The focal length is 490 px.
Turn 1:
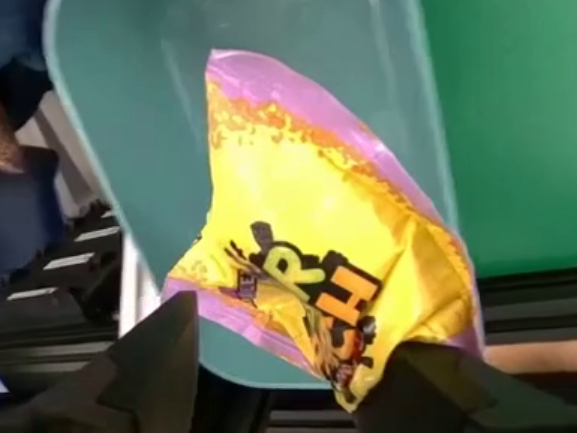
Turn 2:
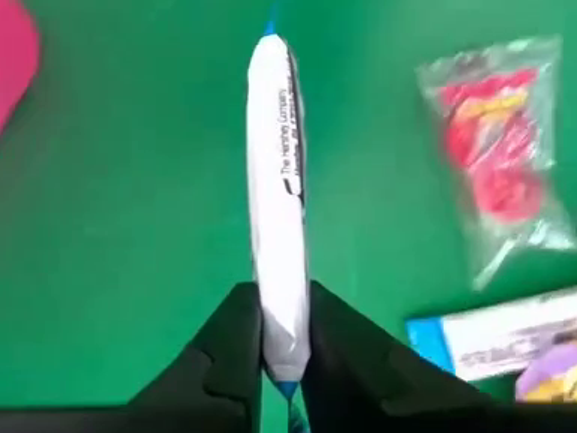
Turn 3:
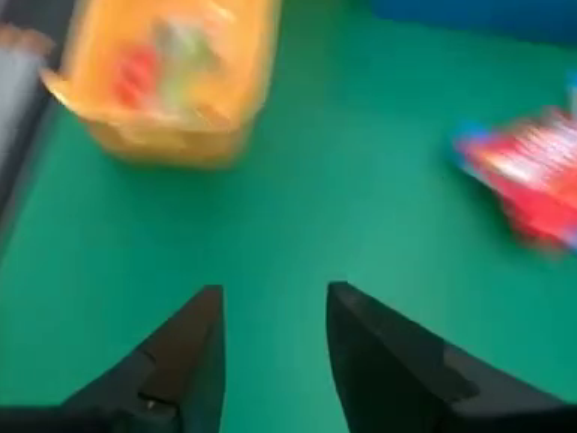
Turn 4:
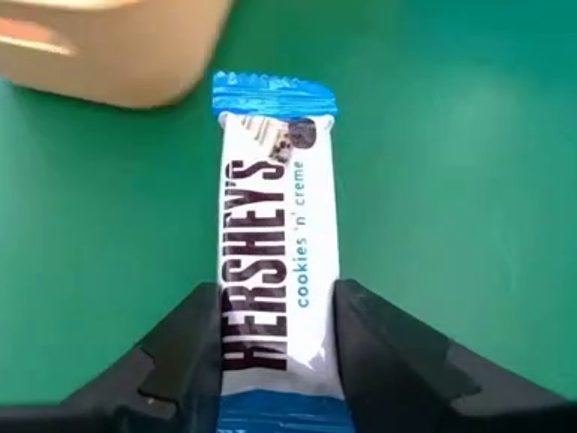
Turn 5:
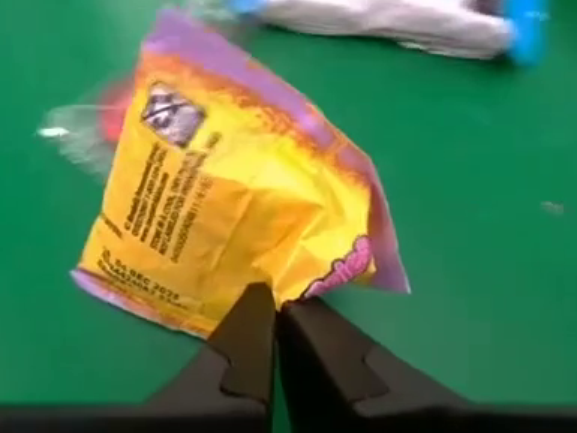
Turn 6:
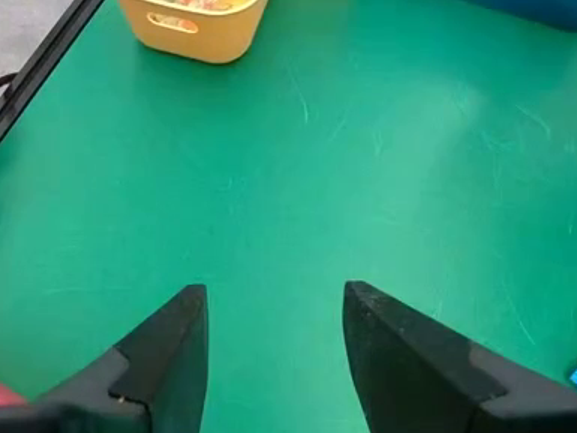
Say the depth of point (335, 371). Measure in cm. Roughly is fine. 27 cm from the camera.
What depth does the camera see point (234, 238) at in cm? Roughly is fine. Estimated at 30 cm.
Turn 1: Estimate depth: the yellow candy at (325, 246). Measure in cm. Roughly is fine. I'd estimate 9 cm.
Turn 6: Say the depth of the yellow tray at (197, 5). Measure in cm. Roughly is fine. Roughly 32 cm.
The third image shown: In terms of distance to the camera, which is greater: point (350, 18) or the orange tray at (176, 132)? Point (350, 18), I'd say.
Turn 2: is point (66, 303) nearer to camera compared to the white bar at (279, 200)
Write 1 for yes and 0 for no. 0
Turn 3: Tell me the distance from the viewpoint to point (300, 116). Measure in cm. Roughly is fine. It's about 31 cm away.
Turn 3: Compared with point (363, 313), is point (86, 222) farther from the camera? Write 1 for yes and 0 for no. 1
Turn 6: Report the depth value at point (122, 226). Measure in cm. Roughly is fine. The depth is 29 cm.
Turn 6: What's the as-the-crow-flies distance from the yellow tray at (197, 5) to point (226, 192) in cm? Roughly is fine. My estimate is 12 cm.
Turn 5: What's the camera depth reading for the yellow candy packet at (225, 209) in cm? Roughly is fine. About 10 cm.
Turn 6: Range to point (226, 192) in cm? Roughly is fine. Around 31 cm.
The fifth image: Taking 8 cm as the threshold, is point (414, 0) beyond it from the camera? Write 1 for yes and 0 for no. 1
